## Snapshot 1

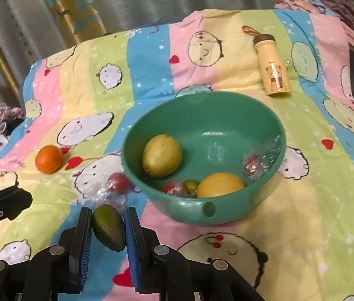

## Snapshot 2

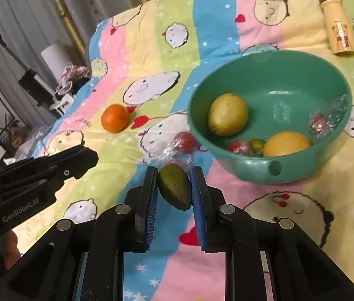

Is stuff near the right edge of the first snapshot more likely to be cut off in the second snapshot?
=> Yes
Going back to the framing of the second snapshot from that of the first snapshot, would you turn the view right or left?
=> Left
